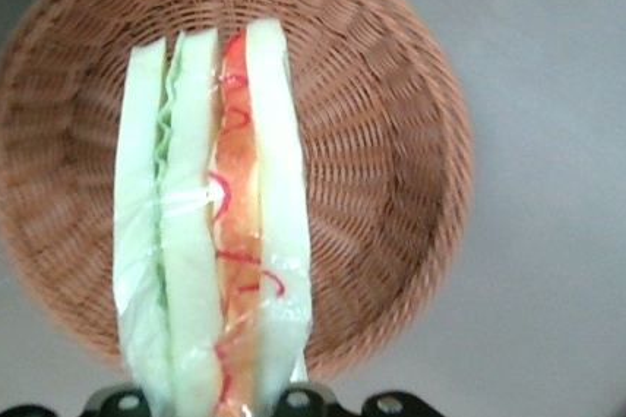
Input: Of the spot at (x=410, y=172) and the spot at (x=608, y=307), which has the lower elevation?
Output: the spot at (x=608, y=307)
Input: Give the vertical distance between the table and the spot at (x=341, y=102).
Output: 1.7 cm
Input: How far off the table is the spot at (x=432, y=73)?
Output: 5.7 cm
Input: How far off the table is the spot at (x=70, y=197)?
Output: 1.5 cm
